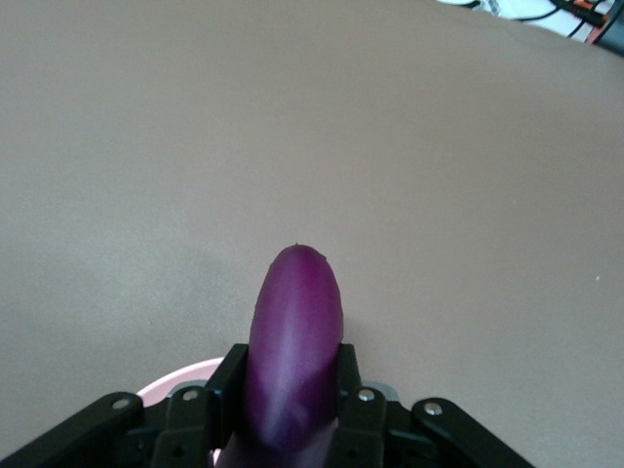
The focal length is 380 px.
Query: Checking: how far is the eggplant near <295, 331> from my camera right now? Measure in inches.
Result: 5.4
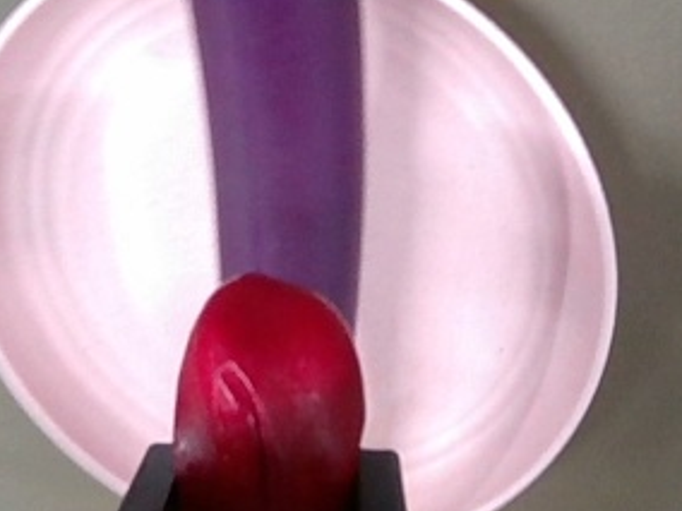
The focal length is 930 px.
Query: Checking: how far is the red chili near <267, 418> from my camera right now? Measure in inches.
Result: 5.2
